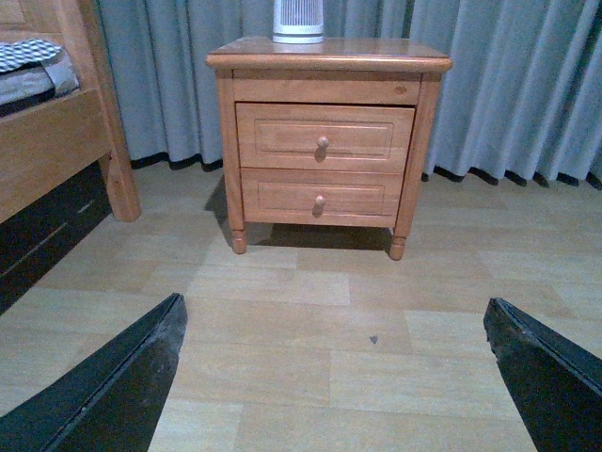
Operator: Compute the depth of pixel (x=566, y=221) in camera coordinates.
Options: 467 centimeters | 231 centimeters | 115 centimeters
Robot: 115 centimeters
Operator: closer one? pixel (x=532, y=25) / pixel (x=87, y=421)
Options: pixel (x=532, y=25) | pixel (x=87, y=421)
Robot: pixel (x=87, y=421)
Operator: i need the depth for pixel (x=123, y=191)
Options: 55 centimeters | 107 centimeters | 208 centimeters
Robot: 107 centimeters
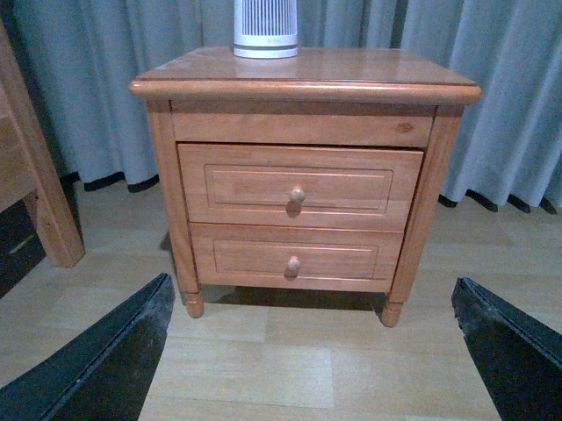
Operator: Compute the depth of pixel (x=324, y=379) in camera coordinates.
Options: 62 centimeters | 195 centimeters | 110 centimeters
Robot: 62 centimeters
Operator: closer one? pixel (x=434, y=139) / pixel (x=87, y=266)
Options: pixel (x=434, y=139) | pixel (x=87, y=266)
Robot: pixel (x=434, y=139)
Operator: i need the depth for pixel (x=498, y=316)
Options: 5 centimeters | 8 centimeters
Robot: 8 centimeters
